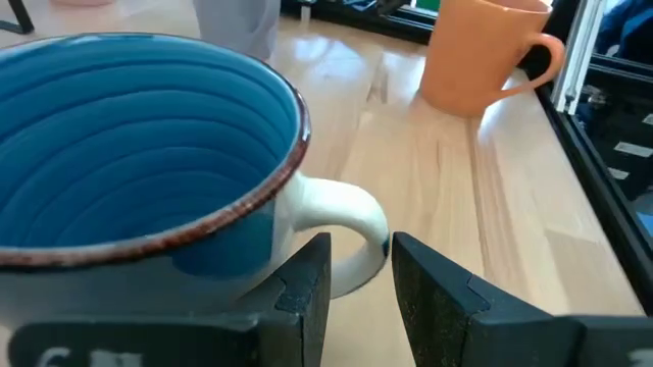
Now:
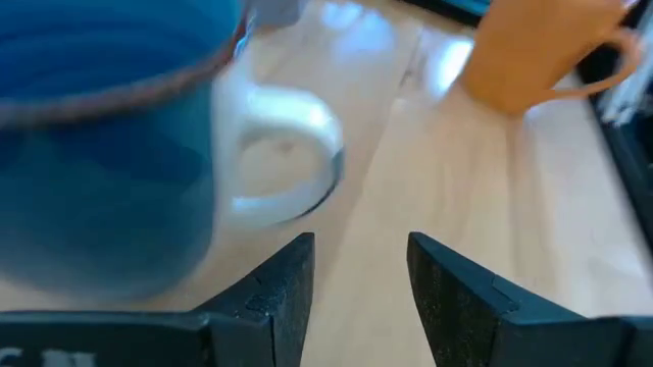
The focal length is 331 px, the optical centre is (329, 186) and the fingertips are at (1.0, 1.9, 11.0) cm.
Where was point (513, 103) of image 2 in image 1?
[469, 106]
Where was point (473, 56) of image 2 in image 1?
[427, 69]
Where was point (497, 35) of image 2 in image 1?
[444, 48]
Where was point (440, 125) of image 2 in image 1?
[405, 132]
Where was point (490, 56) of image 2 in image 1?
[441, 67]
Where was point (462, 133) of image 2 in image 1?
[426, 137]
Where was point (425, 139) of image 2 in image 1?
[393, 144]
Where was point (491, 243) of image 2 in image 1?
[459, 224]
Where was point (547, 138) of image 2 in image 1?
[502, 133]
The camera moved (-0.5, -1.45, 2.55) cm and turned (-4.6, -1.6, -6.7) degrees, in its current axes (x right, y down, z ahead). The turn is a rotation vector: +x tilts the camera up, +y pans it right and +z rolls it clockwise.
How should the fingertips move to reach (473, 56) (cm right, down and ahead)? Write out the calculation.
Same point in image 1: (427, 69)
Lens distortion: small, but the parallax is too slight for a reliable depth
Depth ~ 28.4 cm
Right of the camera ~ 12.5 cm
Down from the camera ~ -11.3 cm
Offset = (right, down, depth) - fingertips = (12.5, -11.3, 28.4) - (1.0, 1.9, 11.0) = (11.5, -13.2, 17.4) cm
If I closed now, would that point be between the fingertips? no
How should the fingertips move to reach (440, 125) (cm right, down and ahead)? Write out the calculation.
Same point in image 1: (405, 132)
Lens distortion: small
Corrected for the turn = (405, 132) rotated by (4.6, 1.6, 6.7) degrees = (424, 114)
Shift in x = 424 - 440 = -16 px
Pixels from centre = 424 - 329 = 95 px
Depth = (focal length * move right - pixels from centre * move ahead) / shift = (331 * (-0.5) - 95 * 2.55) / (-16) = (-165.5 - 242.25) / (-16) = -407.75 / (-16) = 25.5 cm
Right of the camera = (x - centre x) * depth / focal length = (440 - 329) * 25.5 / 331 = 8.6 cm
Down from the camera = (y - centre y) * depth / focal length = (125 - 186) * 25.5 / 331 = -4.7 cm
Offset = (right, down, depth) - fingertips = (8.6, -4.7, 25.5) - (1.0, 1.9, 11.0) = (7.6, -6.6, 14.5) cm
If I closed now, would that point be between the fingertips? no
